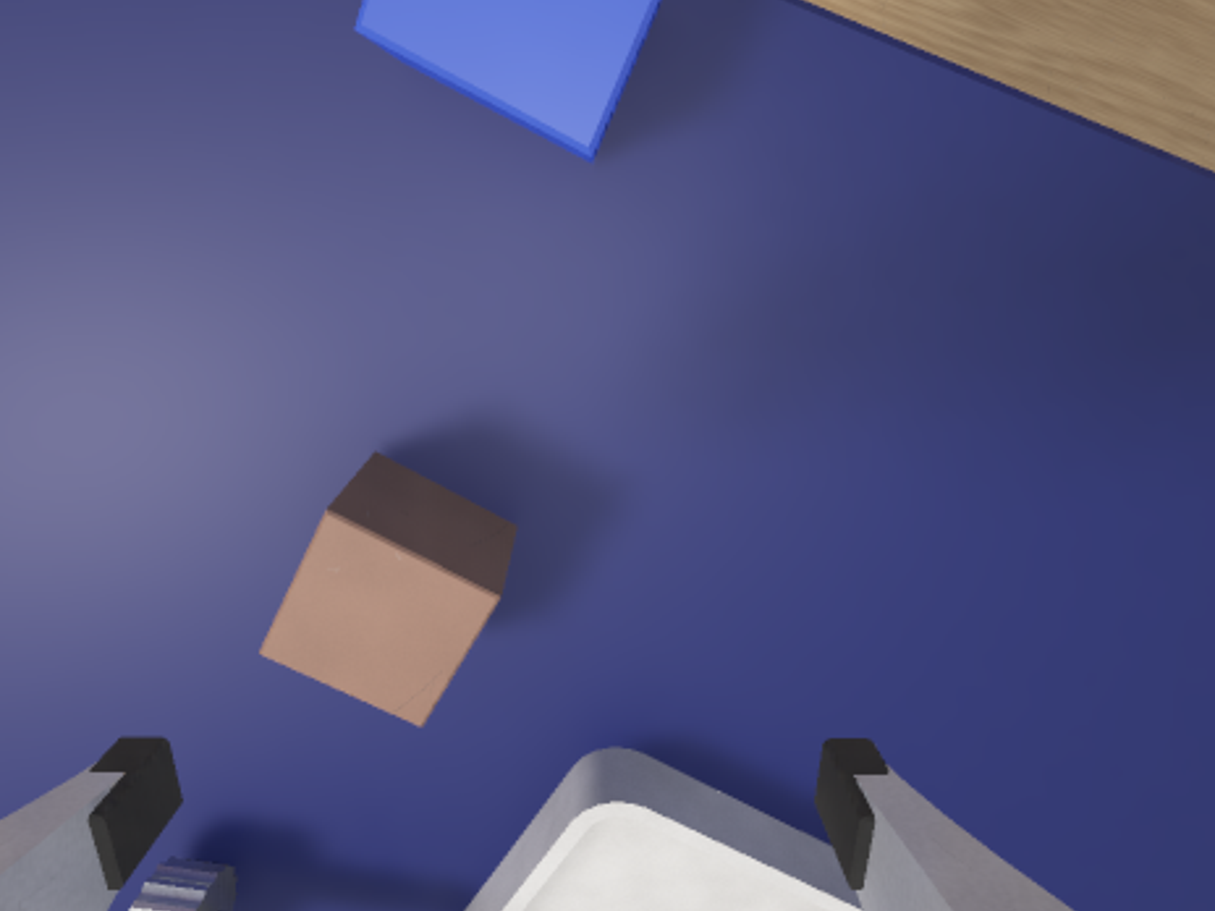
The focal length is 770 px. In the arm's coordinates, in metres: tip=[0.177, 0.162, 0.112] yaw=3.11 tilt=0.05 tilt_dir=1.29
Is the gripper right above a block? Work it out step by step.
Block: pixel (519, 17)
Spot straight below the gripper: (544, 495)
Error right in the picture ≈ 0.000 m
Error up in the picture ≈ 0.103 m
Picture right, in the arm's axes = (cos(yaw), sin(yaw)) = (cos(3.11), sin(3.11)) = (-1.000, 0.032)
Picture up, in the arm's axes = (-sin(yaw), cos(yaw)) = (-0.032, -1.000)
Move = error right * picture right + error up * picture up = 0.000 * (-1.000, 0.032) + 0.103 * (-0.032, -1.000) = (-0.003, -0.103) m
Target = tip + move = (0.177, 0.162) + (-0.003, -0.103) = (0.174, 0.059) m
Length of the move = sqrt((-0.003)^2 + (-0.103)^2) = 0.103 m
Lined up (within 0.02 m)? 0.103 >= 0.02, so no
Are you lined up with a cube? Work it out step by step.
Cube: pixel (394, 590)
Spot straight below the gripper: (544, 495)
Error right in the picture ≈ -0.032 m
Error up in the picture ≈ -0.007 m
Picture right, in the arm's axes = (cos(yaw), sin(yaw)) = (cos(3.11), sin(3.11)) = (-1.000, 0.032)
Picture up, in the arm's axes = (-sin(yaw), cos(yaw)) = (-0.032, -1.000)
Move = error right * picture right + error up * picture up = -0.032 * (-1.000, 0.032) + (-0.007) * (-0.032, -1.000) = (0.032, 0.006) m
Target = tip + move = (0.177, 0.162) + (0.032, 0.006) = (0.209, 0.168) m
Length of the move = sqrt(0.032^2 + 0.006^2) = 0.033 m
Lined up (within 0.02 m)? 0.033 >= 0.02, so no
